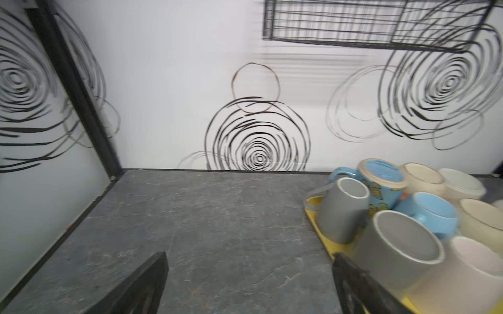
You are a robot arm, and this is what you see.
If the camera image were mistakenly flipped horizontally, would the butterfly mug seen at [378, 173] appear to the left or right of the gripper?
left
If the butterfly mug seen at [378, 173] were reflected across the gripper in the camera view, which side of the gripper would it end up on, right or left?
left
